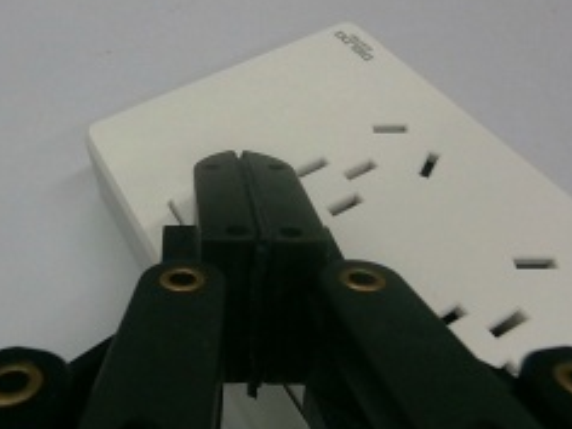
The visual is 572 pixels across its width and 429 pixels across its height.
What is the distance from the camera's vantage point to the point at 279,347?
88 mm

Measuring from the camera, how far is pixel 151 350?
6.1 centimetres

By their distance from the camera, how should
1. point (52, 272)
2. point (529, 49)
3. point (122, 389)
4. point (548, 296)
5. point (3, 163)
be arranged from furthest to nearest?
point (529, 49) → point (3, 163) → point (52, 272) → point (548, 296) → point (122, 389)

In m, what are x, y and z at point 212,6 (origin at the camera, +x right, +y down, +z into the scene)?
(-0.030, -0.084, 0.211)

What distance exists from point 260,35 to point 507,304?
5.34 inches

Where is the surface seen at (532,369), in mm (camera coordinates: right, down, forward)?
(29, 18, 67)

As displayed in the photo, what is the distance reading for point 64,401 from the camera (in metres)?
0.056

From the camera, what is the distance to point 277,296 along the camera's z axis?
8.6 cm

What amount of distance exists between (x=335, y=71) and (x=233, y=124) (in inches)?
1.35

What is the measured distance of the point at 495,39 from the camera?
203 mm

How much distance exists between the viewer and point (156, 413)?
5.3 cm

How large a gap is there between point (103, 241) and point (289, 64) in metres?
0.072

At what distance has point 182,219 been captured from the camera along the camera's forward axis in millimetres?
108

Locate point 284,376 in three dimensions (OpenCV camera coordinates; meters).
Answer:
(0.000, 0.027, 0.089)

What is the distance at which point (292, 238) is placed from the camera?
8.4 cm

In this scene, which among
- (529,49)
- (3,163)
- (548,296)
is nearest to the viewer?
(548,296)

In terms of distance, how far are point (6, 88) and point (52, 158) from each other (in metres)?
0.044

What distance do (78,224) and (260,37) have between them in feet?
0.334

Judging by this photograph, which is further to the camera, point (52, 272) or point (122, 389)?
point (52, 272)

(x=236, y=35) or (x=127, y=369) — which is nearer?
(x=127, y=369)

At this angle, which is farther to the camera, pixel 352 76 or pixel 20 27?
pixel 20 27

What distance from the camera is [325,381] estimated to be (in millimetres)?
79
